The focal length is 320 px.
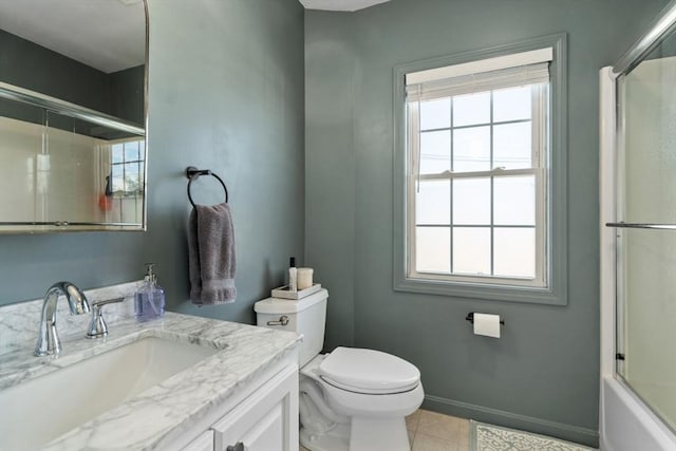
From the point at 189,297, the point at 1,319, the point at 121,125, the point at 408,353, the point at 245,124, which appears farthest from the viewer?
the point at 408,353

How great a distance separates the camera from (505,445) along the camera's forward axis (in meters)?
1.62

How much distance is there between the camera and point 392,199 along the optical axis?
6.56 feet

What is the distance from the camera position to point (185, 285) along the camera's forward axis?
126 centimetres

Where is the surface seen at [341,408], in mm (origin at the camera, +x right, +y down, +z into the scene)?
(17, 831, 1447)

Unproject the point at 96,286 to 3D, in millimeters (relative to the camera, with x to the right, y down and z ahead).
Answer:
(-731, 186, 963)

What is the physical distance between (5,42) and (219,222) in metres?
0.72

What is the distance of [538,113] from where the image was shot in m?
1.75

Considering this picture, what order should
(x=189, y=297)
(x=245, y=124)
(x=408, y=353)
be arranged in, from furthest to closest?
(x=408, y=353)
(x=245, y=124)
(x=189, y=297)

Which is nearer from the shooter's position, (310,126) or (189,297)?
(189,297)

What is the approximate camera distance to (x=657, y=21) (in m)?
1.17

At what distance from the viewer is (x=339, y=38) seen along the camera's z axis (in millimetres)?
2098

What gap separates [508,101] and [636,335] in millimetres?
1318

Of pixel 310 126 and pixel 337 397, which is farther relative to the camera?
pixel 310 126

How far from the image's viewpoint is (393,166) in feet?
6.55

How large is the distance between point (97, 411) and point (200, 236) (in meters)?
0.59

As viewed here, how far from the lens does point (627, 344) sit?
4.88 feet

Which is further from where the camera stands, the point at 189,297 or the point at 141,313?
the point at 189,297

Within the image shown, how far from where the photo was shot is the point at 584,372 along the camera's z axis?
5.36ft

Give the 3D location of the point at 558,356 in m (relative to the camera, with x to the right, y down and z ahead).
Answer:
(1.16, 0.69, 1.68)

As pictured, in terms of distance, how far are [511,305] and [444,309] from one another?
1.18 ft

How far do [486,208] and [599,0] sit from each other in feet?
3.79

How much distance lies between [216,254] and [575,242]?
175 centimetres
